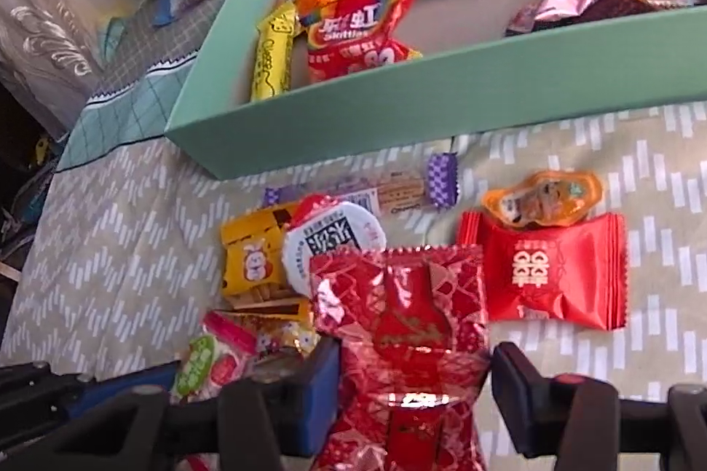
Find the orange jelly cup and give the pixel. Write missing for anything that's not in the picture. (542, 197)
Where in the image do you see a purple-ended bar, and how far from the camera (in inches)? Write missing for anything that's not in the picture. (397, 187), 10.5 inches
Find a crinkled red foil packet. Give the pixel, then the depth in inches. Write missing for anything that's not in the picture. (397, 325), 5.3 inches
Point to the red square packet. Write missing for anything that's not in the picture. (550, 274)
